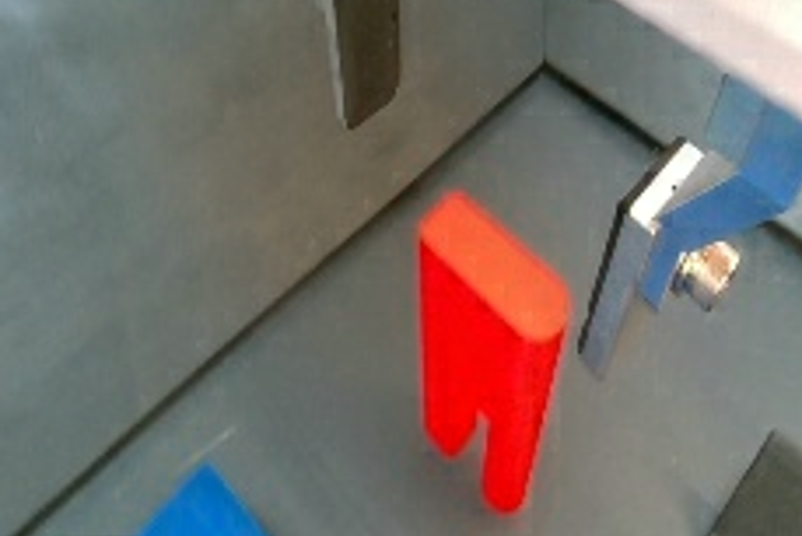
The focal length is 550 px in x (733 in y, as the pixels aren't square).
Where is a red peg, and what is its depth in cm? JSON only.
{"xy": [492, 317], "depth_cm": 16.8}
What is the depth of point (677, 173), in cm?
10.6
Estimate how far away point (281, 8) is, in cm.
27.8
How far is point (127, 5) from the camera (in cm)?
24.2
